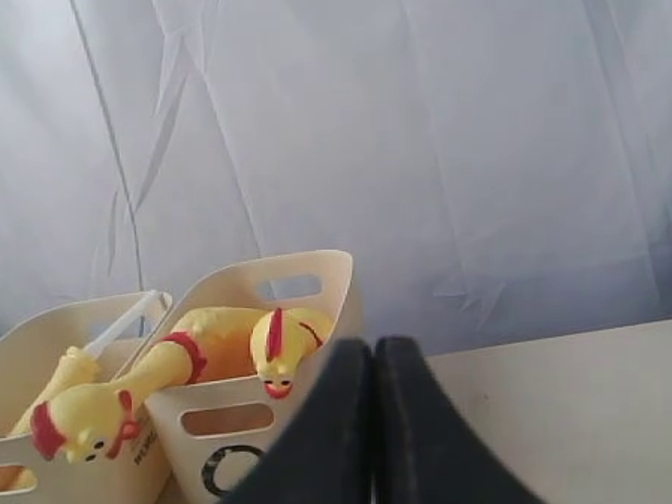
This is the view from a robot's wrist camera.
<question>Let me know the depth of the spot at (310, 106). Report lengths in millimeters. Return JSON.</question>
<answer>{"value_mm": 853}</answer>
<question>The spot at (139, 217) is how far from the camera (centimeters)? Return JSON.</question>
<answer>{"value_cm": 95.3}</answer>
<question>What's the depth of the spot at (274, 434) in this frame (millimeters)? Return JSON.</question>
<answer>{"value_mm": 611}</answer>
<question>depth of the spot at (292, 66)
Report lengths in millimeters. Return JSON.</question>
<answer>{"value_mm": 834}</answer>
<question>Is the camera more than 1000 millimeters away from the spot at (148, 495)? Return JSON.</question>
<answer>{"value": false}</answer>
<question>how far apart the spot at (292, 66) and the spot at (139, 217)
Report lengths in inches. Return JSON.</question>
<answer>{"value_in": 11.2}</answer>
